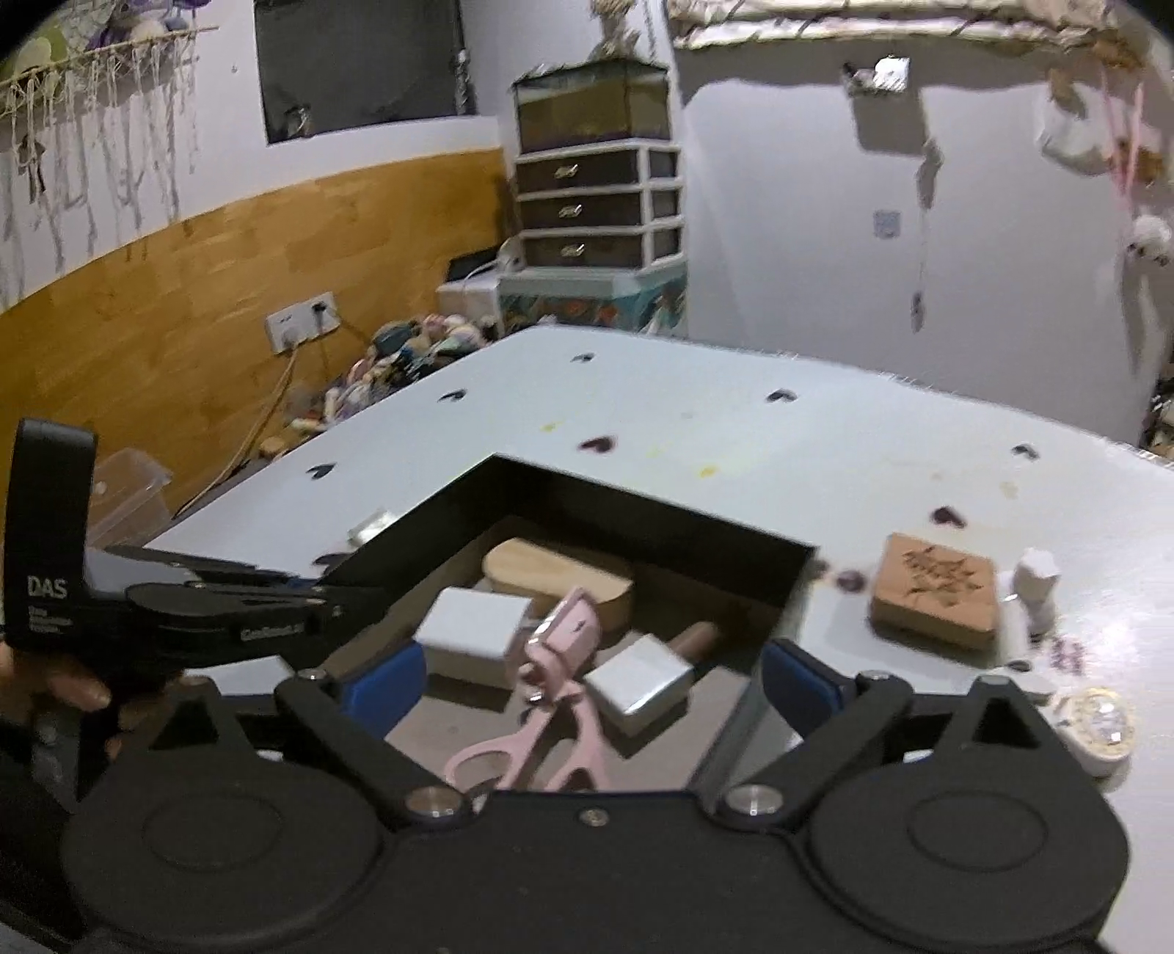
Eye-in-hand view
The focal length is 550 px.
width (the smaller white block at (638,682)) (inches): 1.8
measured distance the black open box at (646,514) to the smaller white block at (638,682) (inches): 3.4
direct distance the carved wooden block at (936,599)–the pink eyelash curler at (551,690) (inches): 8.2
